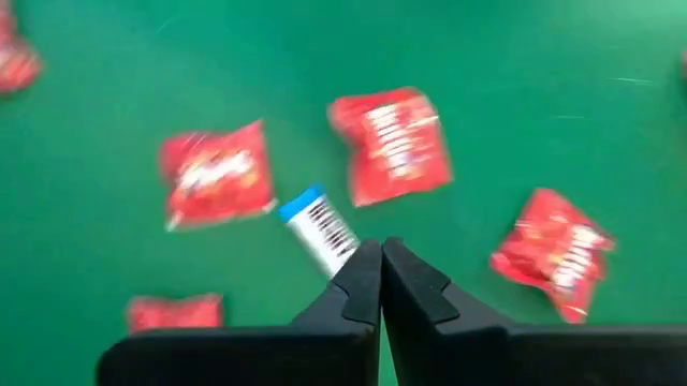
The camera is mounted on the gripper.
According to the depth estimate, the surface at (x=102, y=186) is 28.4cm from the camera.
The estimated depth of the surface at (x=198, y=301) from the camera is 27.0cm.
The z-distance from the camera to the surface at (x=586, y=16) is 26.8cm.
